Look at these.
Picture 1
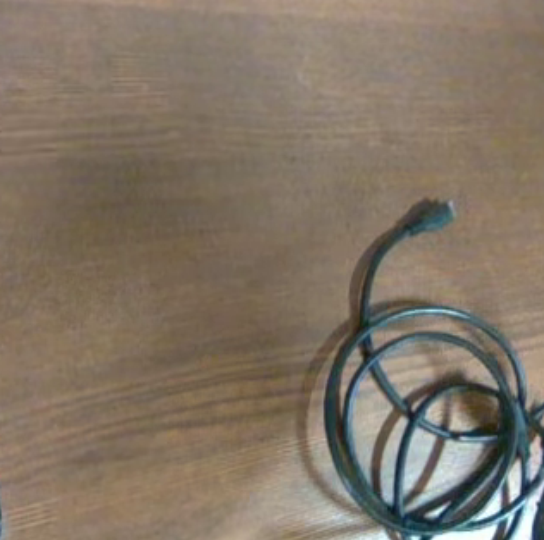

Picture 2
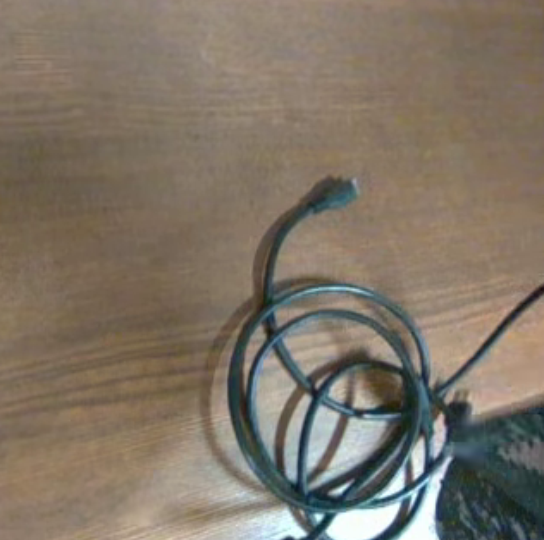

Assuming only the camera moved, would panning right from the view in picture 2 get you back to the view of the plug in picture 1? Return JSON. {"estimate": "no"}
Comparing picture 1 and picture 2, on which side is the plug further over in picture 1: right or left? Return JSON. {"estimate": "right"}
